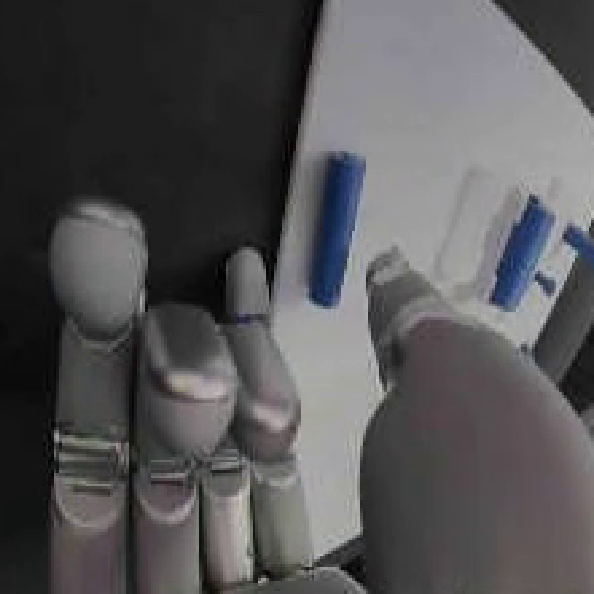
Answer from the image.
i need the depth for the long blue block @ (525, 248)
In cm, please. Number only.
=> 19.6
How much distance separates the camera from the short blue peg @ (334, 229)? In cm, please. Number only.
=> 13.5
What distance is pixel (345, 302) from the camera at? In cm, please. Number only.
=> 17.8
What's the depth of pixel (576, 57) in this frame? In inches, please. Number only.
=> 7.5
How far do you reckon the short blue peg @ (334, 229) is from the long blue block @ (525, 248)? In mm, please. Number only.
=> 139
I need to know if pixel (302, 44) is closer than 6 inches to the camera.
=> Yes
